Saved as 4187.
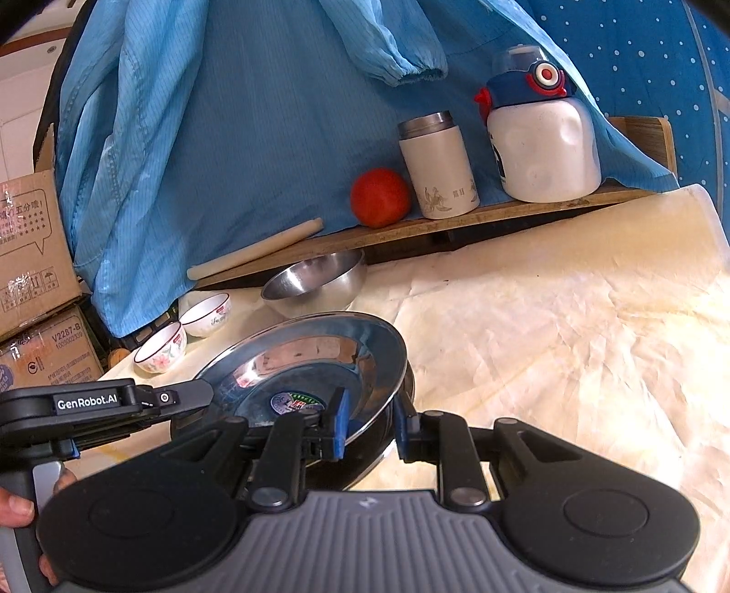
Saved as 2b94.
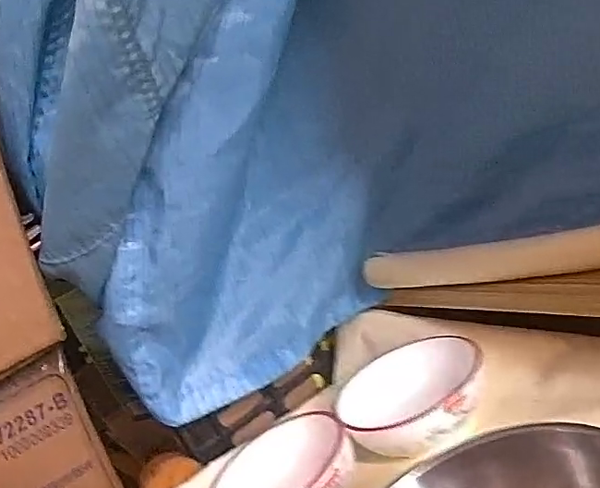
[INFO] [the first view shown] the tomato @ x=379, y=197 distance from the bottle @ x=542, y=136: 18.8 cm
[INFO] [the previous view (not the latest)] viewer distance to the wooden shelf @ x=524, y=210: 30.7 cm
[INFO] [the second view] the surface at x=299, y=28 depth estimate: 38.1 cm
